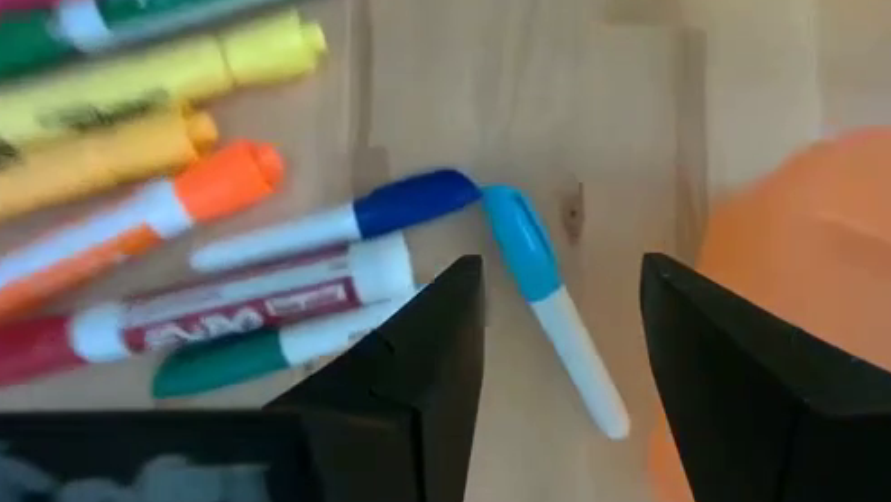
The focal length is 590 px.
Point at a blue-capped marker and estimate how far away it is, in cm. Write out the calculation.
Location: (518, 232)
Edges: (498, 186), (611, 438)
Span in pixels = sqrt((611 - 498)**2 + (438 - 186)**2) = 276 px
Physical span ~ 8.7 cm
Depth = focal length * physical span / span in pixels = 590 * 8.7 / 276 = 18.6 cm
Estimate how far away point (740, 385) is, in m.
0.07
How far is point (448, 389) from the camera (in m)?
0.07
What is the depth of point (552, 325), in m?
0.18
